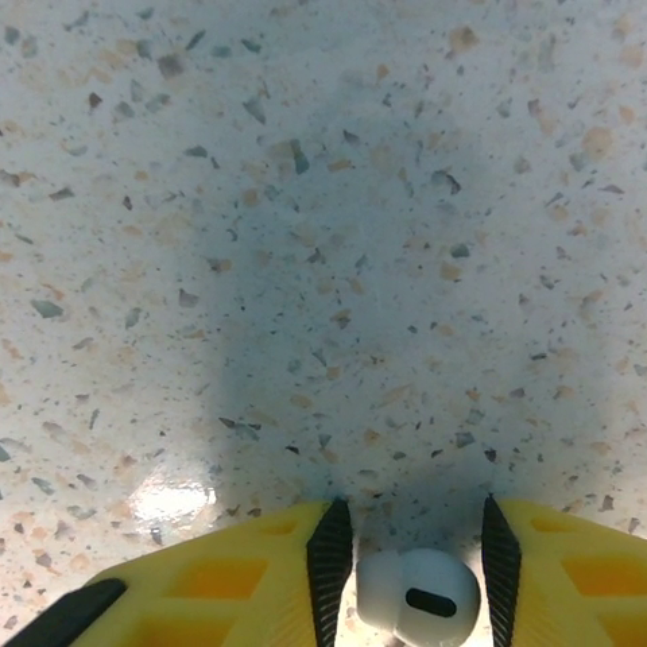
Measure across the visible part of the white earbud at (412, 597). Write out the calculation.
True span ~ 2.0 cm
Edge pixels: (357, 597), (479, 597)
Span in the image = 479 - 357 = 122 px
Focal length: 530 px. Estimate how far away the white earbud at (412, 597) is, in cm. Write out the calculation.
Distance = focal length * true span / span in the image = 530 * 2.0 / 122 = 8.7 cm
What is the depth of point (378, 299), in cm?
8.3
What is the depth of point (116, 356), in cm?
8.2
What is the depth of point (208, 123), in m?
0.074
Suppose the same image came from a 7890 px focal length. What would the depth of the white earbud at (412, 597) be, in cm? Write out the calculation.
Distance = focal length * true span / span in the image = 7890 * 2.0 / 122 = 129.3 cm
